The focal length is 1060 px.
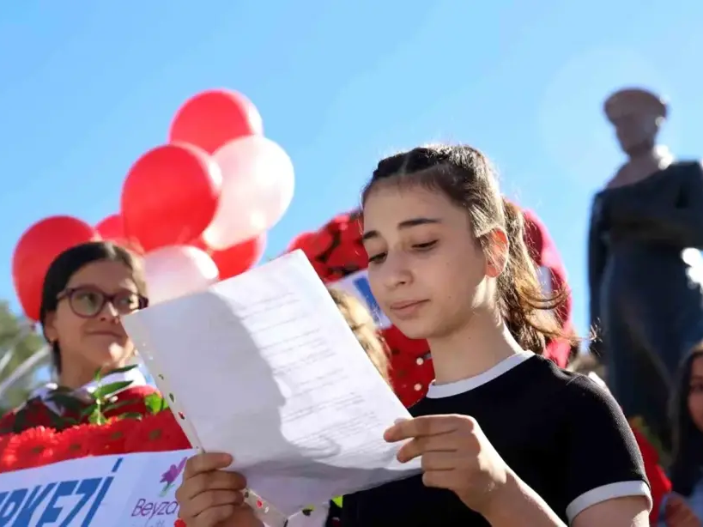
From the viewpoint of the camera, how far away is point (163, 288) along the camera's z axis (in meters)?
4.21

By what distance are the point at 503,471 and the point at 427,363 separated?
1.46m

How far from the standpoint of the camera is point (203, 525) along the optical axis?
4.71 feet

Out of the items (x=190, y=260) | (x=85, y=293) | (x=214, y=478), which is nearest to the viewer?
(x=214, y=478)

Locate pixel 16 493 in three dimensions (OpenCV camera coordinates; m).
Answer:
(-0.78, 0.54, 2.48)

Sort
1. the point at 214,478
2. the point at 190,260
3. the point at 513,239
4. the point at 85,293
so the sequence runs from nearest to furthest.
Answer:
the point at 214,478 < the point at 513,239 < the point at 85,293 < the point at 190,260

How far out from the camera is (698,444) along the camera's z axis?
3668 millimetres

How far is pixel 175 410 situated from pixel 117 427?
43.4 inches

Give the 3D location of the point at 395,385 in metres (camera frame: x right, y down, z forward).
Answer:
(0.11, 0.31, 2.70)

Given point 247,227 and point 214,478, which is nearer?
point 214,478

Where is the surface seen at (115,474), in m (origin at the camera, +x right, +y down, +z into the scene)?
(-0.52, 0.46, 2.33)

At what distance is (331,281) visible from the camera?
10.0 ft

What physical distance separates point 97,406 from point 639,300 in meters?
2.85

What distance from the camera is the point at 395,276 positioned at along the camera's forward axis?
4.73 feet

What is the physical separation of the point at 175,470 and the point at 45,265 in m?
2.31

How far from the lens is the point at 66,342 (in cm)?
324

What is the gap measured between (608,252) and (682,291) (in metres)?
0.45

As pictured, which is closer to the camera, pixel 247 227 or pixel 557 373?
pixel 557 373

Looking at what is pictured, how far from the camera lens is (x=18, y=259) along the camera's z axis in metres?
4.41

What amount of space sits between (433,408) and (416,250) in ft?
0.80

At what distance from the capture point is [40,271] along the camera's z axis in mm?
4351

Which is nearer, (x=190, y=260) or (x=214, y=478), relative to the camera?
(x=214, y=478)

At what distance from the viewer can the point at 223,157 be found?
15.9ft
